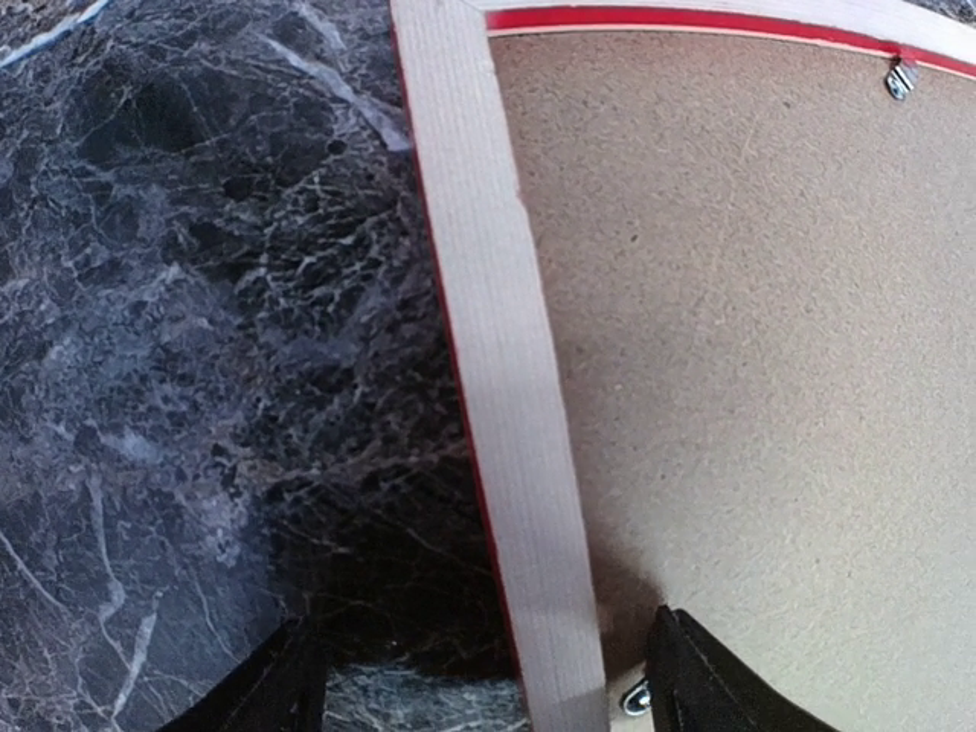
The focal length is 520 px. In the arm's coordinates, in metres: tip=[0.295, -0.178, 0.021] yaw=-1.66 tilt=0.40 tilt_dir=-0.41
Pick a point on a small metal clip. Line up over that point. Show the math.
Small metal clip: pixel (635, 702)
Spot straight below the gripper: (480, 620)
Gap right in the picture ~ 0.035 m
Gap up in the picture ~ -0.026 m
Picture right, in the arm's axes = (cos(yaw), sin(yaw)) = (cos(-1.66), sin(-1.66)) = (-0.089, -0.996)
Picture up, in the arm's axes = (-sin(yaw), cos(yaw)) = (0.996, -0.089)
Move = gap right * picture right + gap up * picture up = 0.035 * (-0.089, -0.996) + (-0.026) * (0.996, -0.089) = (-0.029, -0.033) m
New position = tip + move = (0.295, -0.178) + (-0.029, -0.033) = (0.266, -0.211) m
Length of the move = sqrt((-0.029)**2 + (-0.033)**2) = 0.044 m
Lined up before the move (within 0.02 m)? 0.044 >= 0.02, so no
